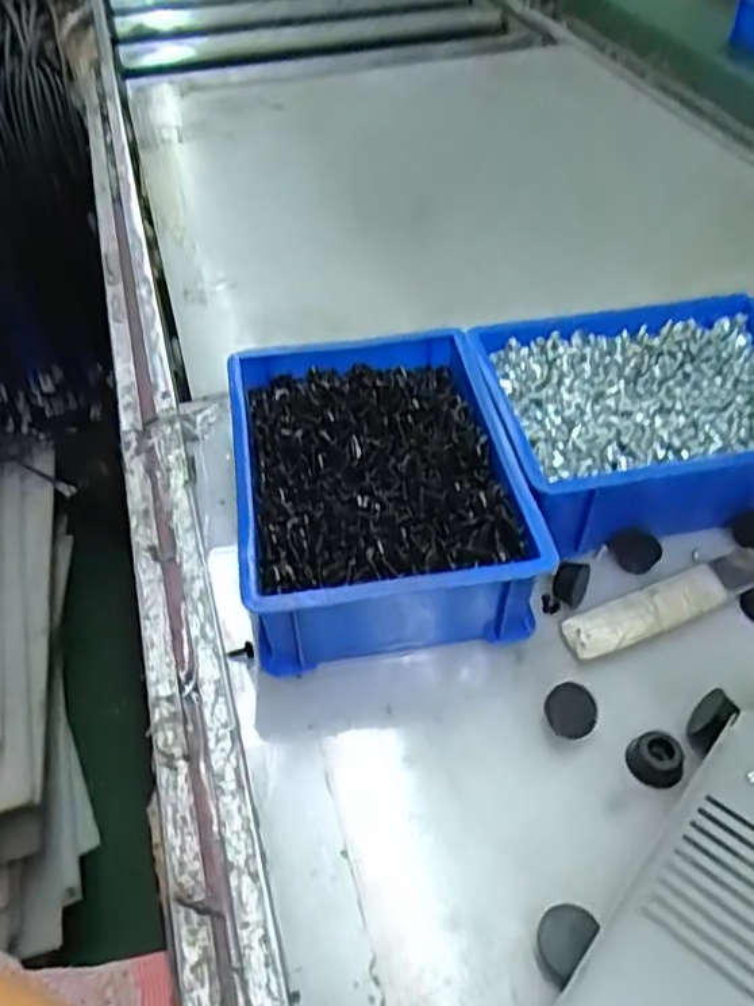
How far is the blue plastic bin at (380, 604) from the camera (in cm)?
42.6
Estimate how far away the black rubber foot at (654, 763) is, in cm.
34.3
